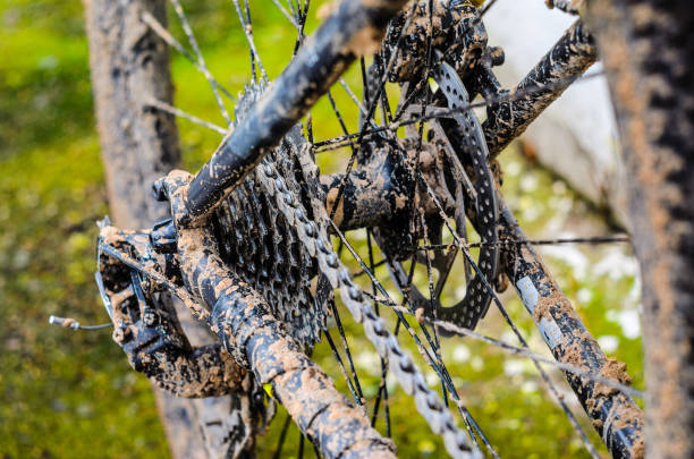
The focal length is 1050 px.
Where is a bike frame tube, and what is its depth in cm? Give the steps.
Pixel: (540, 77)
Opposite edges: (487, 144), (590, 34)
Size in the image = √((590 − 487)² + (144 − 34)²) = 151 px
Real size ≈ 8.5 cm
Distance = focal length × real size ÷ size in the image = 1050 × 8.5 ÷ 151 = 59.1 cm
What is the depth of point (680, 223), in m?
0.393
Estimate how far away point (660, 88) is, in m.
0.387
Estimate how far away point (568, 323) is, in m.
0.601
